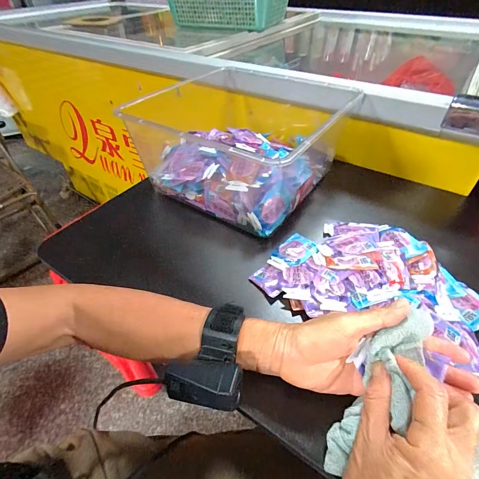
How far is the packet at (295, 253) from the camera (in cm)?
41.2
